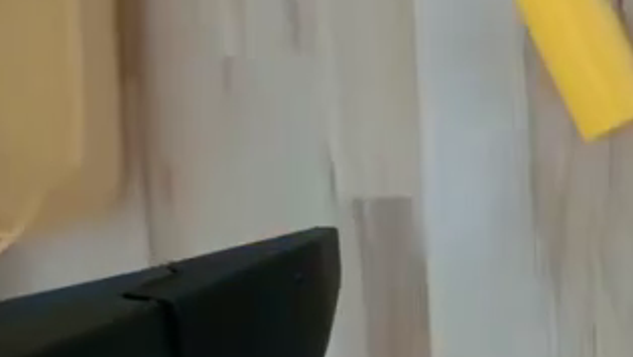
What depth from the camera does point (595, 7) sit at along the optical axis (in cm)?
20.7

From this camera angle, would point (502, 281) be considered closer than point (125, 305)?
No

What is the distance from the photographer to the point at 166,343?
0.070 meters

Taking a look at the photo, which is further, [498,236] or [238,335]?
[498,236]

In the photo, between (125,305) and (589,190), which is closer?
(125,305)

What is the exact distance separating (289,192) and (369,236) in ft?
0.132

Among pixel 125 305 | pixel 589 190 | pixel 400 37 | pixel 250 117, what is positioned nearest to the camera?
pixel 125 305

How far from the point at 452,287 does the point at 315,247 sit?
171 mm

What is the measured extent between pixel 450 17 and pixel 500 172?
6.5cm

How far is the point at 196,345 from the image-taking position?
7.2 centimetres

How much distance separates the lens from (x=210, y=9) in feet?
0.976

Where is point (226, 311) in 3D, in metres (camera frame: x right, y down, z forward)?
(-0.010, 0.015, 0.078)

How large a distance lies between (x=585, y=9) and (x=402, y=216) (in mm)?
109

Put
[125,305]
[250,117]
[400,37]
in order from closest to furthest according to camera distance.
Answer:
[125,305], [400,37], [250,117]

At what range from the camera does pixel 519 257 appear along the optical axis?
0.808 ft

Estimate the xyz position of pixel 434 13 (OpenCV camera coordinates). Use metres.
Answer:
(0.047, -0.066, 0.255)

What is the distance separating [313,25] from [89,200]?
121 mm

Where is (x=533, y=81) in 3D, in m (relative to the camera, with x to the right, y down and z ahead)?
(0.083, -0.037, 0.240)

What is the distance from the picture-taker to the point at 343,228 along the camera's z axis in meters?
0.277

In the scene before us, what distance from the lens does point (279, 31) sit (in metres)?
0.284

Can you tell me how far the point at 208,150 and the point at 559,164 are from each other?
152 mm

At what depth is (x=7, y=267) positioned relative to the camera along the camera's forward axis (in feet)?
1.152

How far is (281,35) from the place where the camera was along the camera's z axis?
0.284 m
